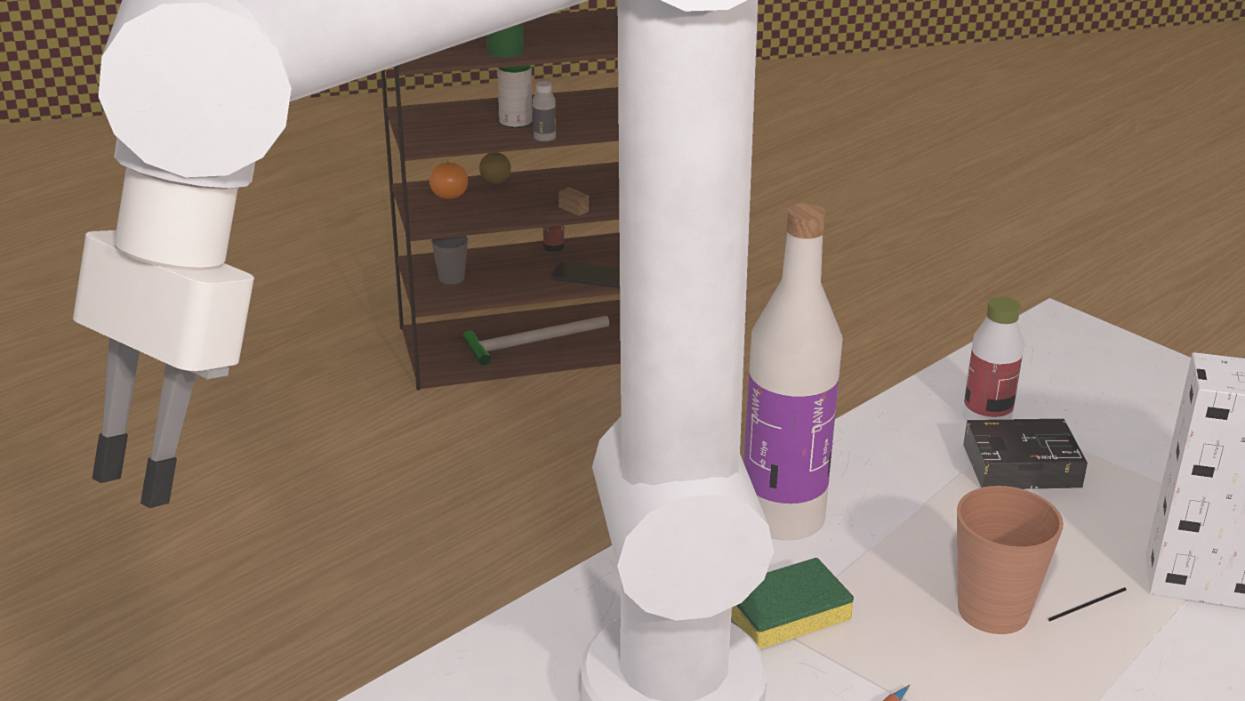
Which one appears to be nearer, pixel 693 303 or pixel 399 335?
pixel 693 303

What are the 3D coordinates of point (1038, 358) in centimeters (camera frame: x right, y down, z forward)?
(43.9, 0.8, 162.1)

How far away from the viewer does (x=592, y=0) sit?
15.269ft

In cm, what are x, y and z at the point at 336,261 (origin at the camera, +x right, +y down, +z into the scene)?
(-68.6, -21.4, 368.4)

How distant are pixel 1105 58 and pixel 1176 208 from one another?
112.6 cm

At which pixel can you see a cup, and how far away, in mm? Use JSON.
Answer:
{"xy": [1001, 569], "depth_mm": 1199}

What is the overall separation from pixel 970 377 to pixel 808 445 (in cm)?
27.0

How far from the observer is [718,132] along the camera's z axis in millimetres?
899

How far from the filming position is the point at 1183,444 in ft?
4.00

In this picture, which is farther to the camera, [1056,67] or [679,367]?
[1056,67]

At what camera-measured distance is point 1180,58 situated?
4950 millimetres

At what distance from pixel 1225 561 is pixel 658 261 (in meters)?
0.61

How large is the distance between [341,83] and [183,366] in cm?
19.7

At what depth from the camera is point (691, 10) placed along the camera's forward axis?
2.752 feet

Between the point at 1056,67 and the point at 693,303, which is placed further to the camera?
the point at 1056,67

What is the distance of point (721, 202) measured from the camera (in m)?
0.93

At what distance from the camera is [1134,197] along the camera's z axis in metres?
4.04

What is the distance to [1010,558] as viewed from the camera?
3.902 feet
